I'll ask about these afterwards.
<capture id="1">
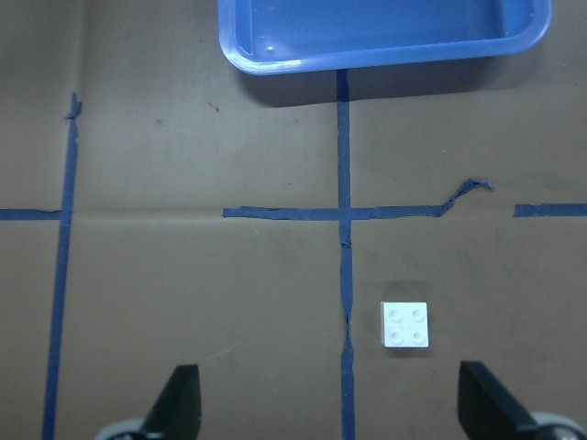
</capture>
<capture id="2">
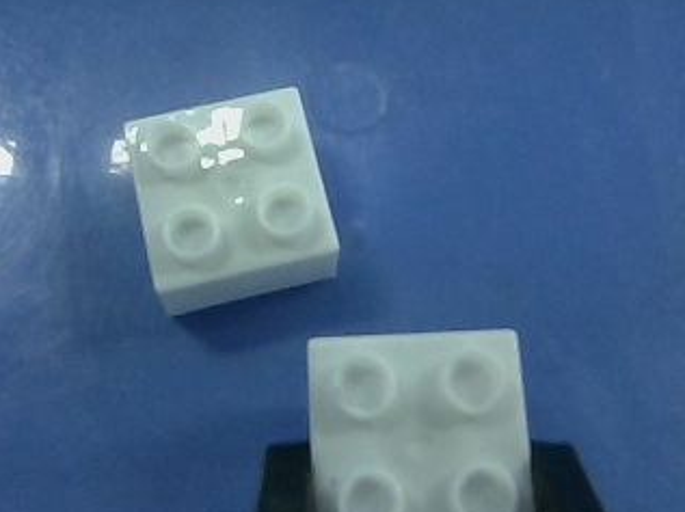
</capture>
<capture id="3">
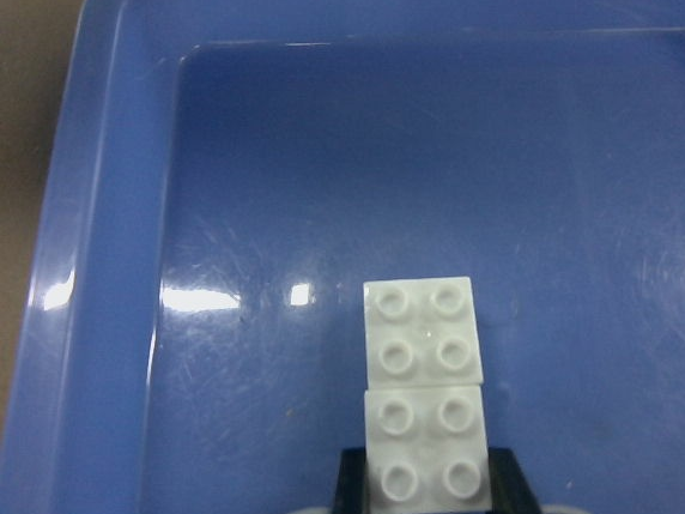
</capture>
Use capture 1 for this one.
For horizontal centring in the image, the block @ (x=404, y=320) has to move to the left.
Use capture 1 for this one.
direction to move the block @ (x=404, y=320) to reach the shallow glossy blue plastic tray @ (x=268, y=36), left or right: left
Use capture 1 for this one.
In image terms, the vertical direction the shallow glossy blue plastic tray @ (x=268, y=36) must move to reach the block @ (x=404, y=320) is down.
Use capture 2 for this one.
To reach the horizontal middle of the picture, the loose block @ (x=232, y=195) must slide right.
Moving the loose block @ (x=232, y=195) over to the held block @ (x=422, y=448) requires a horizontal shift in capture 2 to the right.
